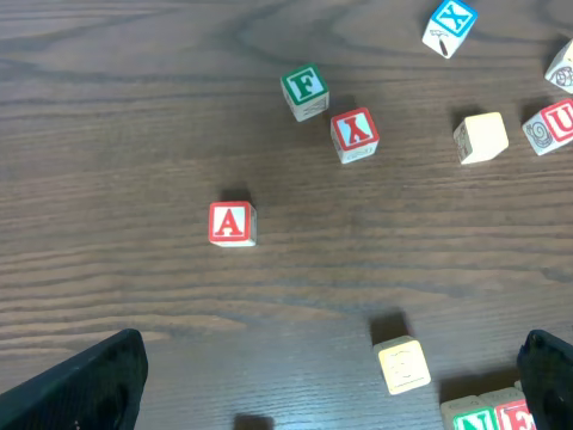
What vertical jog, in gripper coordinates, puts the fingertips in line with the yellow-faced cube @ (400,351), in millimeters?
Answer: down: 134 millimeters
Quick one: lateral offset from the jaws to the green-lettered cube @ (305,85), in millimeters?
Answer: left: 20 millimeters
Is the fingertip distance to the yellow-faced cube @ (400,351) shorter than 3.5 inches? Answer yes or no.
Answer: no
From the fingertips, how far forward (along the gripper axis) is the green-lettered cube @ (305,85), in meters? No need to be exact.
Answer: 0.25 meters
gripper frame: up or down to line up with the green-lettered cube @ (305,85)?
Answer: up
